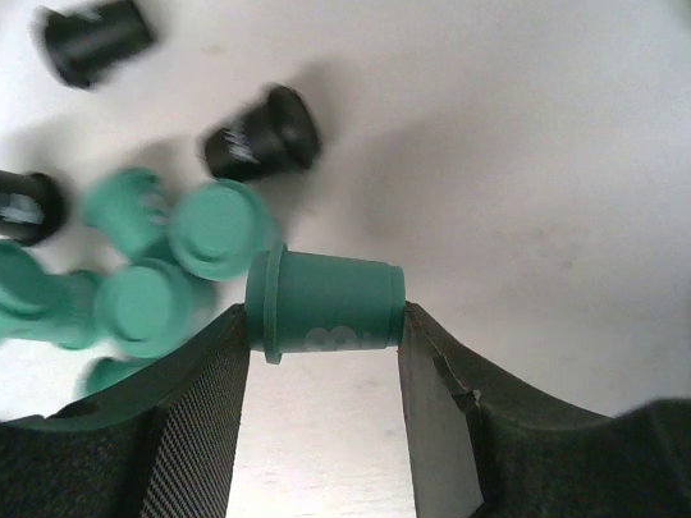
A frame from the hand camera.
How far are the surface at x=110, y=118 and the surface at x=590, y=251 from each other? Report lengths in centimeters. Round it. 22 centimeters
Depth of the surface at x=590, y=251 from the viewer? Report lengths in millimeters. 191 millimeters
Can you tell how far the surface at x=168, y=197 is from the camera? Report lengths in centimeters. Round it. 23 centimeters
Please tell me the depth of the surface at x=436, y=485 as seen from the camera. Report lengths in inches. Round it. 4 inches
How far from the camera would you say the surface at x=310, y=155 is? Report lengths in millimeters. 193 millimeters
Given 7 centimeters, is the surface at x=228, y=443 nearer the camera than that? No
